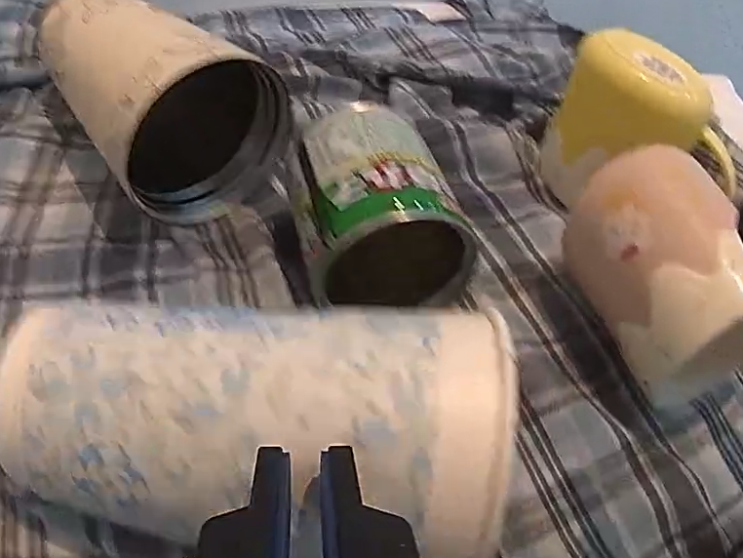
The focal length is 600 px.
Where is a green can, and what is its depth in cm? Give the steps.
Location: (387, 234)
Opposite edges: (297, 227), (451, 192)
Apparent size = sqrt((451 - 297)^2 + (227 - 192)^2) = 158 px
True size ≈ 5.8 cm
Distance from the camera = focal length * true size / apparent size = 600 * 5.8 / 158 = 22.0 cm
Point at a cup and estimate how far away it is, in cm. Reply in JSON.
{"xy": [137, 418], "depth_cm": 14.2}
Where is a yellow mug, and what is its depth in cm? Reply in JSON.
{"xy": [631, 93], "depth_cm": 25.2}
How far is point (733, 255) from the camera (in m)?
0.183
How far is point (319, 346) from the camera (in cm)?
14.2
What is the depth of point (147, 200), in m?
0.260
